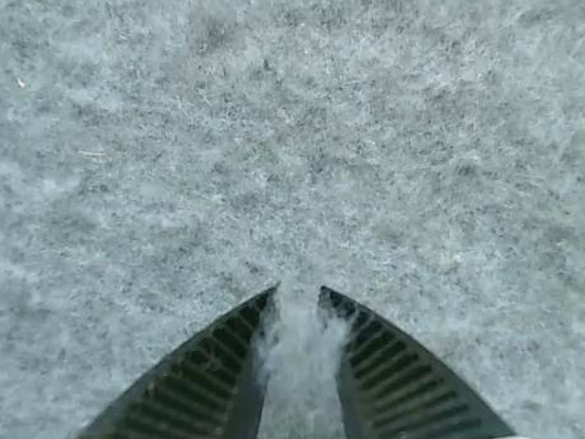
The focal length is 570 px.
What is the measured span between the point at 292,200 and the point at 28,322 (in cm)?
7.2

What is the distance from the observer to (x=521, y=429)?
0.437ft

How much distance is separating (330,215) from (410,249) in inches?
0.85

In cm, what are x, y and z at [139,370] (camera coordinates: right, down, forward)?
(-3.7, 3.7, 14.1)

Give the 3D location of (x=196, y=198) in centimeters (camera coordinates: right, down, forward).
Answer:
(-2.4, -0.5, 14.4)

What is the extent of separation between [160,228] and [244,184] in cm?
2.4

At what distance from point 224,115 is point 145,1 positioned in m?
0.037

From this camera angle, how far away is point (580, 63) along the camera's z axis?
0.465 ft

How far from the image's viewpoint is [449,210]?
0.140 m

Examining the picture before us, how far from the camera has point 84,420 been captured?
14.1 centimetres

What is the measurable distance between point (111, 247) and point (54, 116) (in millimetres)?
37

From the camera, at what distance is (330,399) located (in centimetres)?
12.9

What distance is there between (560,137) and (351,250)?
0.059m

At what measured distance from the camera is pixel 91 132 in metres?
0.147

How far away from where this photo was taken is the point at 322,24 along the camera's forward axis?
0.147 metres

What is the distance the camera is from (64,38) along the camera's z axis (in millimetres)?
151

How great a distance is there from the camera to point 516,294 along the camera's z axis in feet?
0.448

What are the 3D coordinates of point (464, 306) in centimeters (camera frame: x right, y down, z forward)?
(4.2, 2.1, 13.7)
